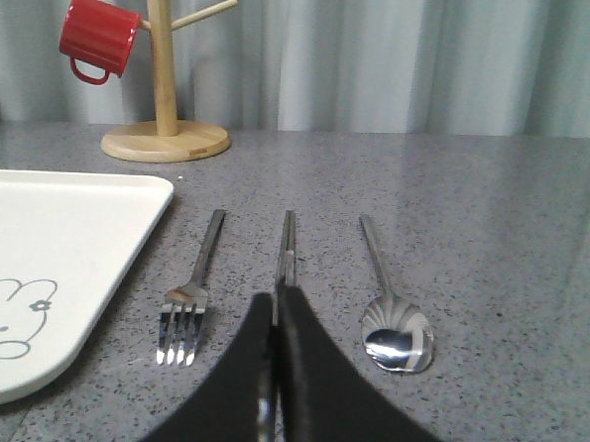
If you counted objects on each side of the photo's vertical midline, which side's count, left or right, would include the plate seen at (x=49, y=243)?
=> Left
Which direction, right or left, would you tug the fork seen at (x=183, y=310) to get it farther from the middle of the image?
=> Left
